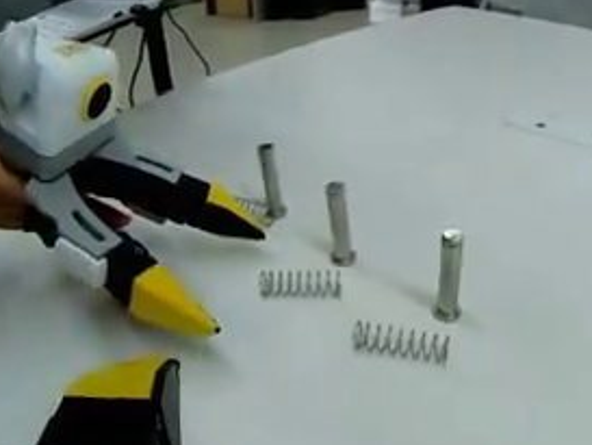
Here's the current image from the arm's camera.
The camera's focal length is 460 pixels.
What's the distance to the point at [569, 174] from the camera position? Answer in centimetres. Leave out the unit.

35.2

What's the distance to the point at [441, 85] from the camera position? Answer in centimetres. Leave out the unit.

56.0

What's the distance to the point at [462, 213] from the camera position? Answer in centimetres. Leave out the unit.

33.1

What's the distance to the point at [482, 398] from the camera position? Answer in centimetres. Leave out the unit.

20.5

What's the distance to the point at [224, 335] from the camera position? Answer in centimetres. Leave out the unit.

26.9

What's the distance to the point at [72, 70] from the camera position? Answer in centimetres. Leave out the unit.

21.7

